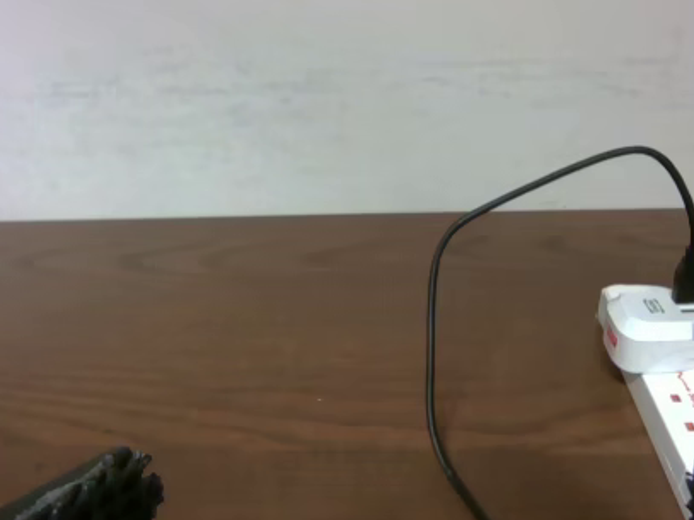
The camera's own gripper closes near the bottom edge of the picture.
Q: how far are the fingertips from the white adapter located at (664, 336)?
A: 268 mm.
